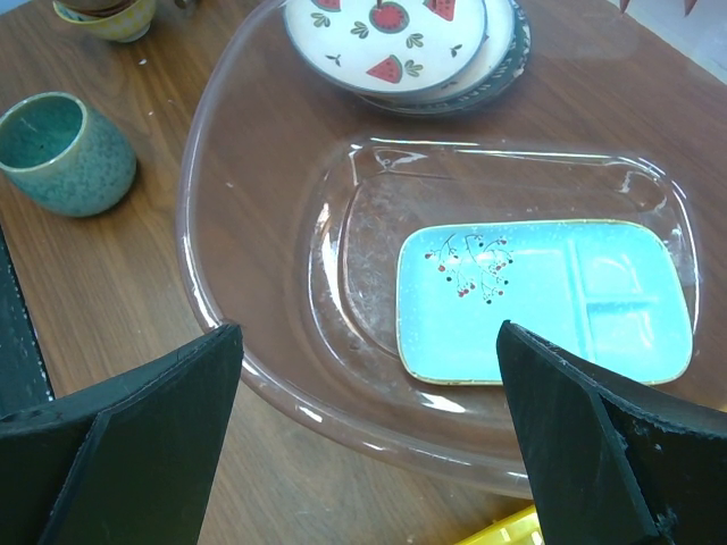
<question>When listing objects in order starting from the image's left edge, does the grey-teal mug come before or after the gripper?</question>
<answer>before</answer>
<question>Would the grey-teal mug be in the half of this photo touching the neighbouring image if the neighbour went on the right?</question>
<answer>no</answer>
